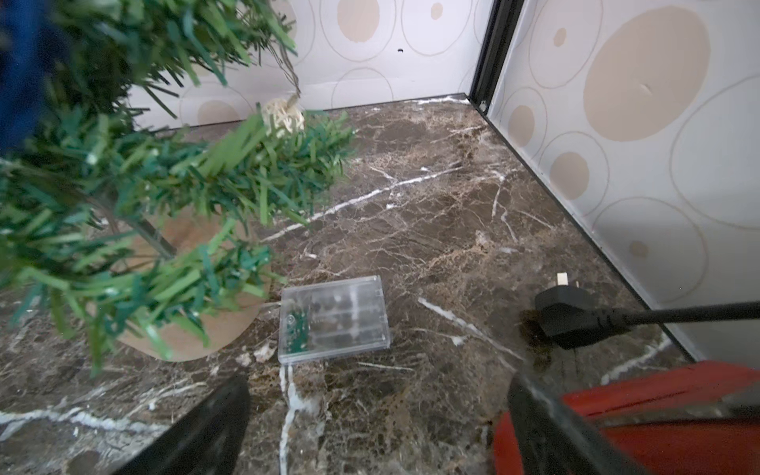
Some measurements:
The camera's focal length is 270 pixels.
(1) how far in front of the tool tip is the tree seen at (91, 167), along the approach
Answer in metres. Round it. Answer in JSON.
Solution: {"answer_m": 0.03}
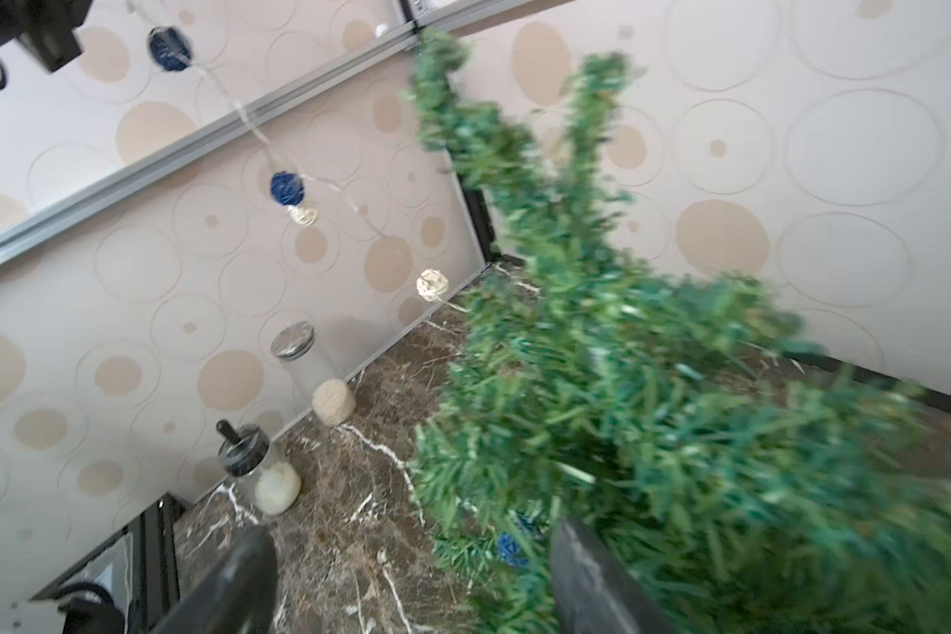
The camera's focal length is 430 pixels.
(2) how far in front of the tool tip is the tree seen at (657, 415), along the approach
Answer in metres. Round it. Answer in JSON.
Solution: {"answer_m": 0.04}
